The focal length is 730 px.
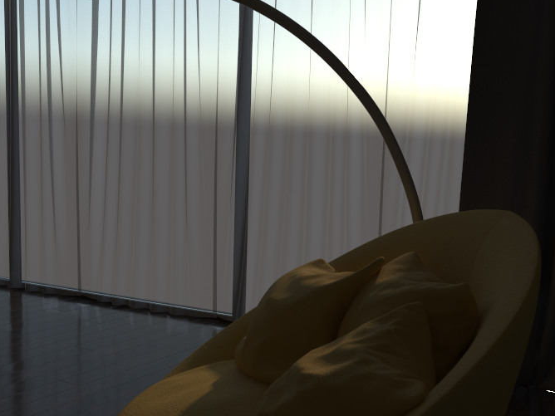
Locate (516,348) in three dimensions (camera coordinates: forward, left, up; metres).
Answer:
(1.45, -0.49, -0.29)

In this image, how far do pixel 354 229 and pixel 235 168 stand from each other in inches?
32.7

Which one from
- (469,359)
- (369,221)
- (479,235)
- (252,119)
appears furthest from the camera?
(252,119)

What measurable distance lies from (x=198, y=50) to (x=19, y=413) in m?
2.36

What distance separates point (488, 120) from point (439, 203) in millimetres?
667

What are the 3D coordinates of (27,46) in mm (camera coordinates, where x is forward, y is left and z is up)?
(5224, 1657, 1082)

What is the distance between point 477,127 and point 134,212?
2.46 metres

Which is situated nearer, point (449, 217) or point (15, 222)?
point (449, 217)

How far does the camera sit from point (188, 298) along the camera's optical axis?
15.7 ft

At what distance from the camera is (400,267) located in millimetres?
2167

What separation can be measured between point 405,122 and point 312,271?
1.70 meters

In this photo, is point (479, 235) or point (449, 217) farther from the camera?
point (449, 217)

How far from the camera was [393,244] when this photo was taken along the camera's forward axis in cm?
253

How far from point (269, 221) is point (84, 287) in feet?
5.11

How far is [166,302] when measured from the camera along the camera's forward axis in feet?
16.0

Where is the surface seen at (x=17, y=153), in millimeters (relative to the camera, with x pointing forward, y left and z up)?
(5385, 1794, 375)

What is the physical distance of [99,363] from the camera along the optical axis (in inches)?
150

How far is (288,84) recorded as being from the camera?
432 cm

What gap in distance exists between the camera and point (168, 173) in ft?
15.7

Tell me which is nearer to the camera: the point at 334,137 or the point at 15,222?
the point at 334,137

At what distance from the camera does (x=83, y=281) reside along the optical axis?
5172mm

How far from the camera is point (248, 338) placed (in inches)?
89.9

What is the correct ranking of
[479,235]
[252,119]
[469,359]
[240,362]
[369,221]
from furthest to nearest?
[252,119] > [369,221] > [240,362] > [479,235] > [469,359]
